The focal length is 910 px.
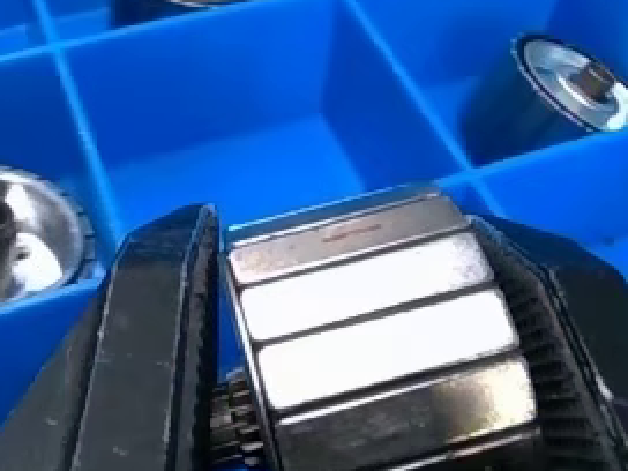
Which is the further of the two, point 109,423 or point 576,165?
point 576,165

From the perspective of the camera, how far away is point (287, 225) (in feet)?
0.297

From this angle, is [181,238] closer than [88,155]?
Yes

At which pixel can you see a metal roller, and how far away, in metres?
[395,395], 0.076 metres

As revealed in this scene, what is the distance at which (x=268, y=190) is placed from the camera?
16.9cm

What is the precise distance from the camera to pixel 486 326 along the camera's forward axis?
8.0 centimetres

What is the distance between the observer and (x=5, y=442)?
6.7 cm

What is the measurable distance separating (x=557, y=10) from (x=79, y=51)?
0.099m

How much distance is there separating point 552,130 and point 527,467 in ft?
0.327

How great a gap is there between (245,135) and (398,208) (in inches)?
3.44

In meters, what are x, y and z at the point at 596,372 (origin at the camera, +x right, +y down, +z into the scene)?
(0.021, 0.010, 0.071)

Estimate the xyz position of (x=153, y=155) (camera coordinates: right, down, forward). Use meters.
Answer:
(-0.030, -0.015, 0.167)

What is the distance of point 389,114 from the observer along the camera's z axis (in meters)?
0.158

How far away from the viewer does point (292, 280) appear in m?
0.084

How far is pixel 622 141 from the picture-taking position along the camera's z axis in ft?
0.496

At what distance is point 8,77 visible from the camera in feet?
0.457
